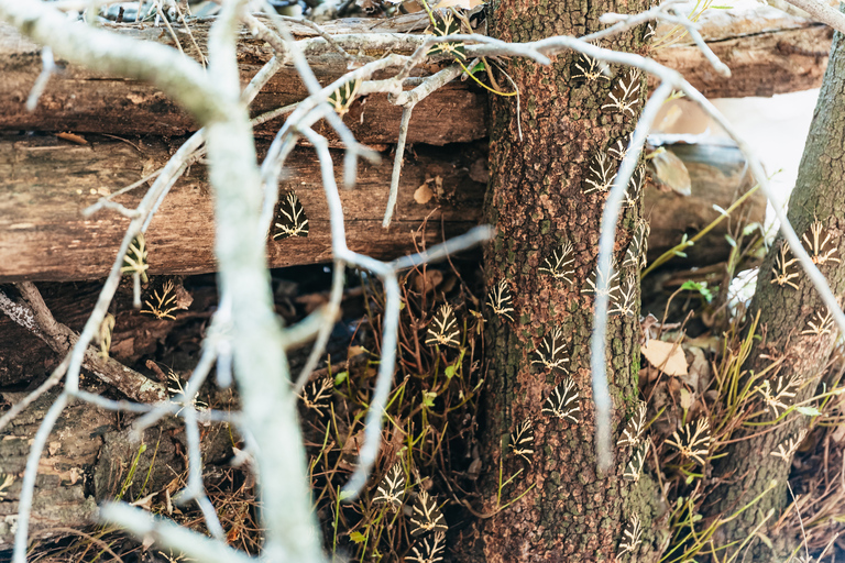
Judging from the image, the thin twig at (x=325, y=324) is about 77 mm long.
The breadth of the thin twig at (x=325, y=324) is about 7 mm.
